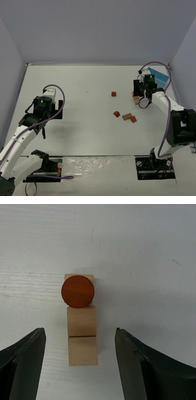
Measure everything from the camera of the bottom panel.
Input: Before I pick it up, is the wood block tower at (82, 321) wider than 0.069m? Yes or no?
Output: No.
